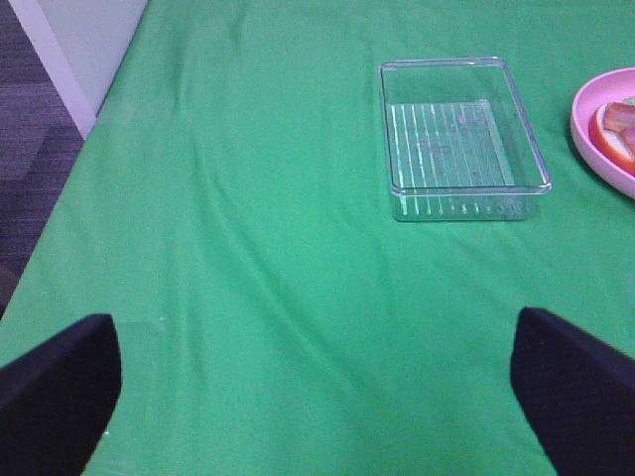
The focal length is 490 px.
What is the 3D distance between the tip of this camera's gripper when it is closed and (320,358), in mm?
262

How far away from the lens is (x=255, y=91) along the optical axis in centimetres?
58.8

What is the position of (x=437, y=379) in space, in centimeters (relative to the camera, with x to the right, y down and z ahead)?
(8.8, 11.9, 35.8)

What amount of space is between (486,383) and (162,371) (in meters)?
0.24

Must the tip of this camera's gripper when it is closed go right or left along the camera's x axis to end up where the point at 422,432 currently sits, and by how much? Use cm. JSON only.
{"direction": "right", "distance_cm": 7.2}

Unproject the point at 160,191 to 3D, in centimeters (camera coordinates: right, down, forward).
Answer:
(-15.5, -2.4, 48.9)

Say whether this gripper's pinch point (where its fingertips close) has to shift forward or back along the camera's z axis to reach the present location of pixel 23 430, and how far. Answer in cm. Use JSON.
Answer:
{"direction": "back", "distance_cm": 3.8}

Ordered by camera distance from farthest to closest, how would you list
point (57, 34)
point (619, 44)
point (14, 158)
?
point (14, 158) → point (619, 44) → point (57, 34)

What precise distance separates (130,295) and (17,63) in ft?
6.90

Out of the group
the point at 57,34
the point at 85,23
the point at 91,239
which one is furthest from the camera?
the point at 85,23

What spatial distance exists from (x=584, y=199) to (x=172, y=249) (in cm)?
38.3

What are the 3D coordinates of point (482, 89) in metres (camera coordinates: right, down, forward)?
(0.186, -0.141, 0.550)

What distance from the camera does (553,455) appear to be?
0.346 ft

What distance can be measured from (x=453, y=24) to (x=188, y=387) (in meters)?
0.56

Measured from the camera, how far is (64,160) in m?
1.68

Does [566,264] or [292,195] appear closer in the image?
[566,264]

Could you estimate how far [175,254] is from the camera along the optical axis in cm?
43.8

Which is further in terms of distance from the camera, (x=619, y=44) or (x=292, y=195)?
(x=619, y=44)

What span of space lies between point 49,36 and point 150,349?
1.152 feet

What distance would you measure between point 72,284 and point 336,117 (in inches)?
12.38

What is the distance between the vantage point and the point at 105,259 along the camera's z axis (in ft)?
1.44

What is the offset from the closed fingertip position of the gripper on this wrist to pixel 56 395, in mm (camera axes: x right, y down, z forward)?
(-49, 2, -28)

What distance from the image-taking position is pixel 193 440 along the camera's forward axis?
338 millimetres

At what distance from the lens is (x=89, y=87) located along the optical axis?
0.57m

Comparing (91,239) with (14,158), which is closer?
(91,239)

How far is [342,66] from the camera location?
0.61 meters

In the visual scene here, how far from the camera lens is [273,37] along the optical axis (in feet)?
2.18
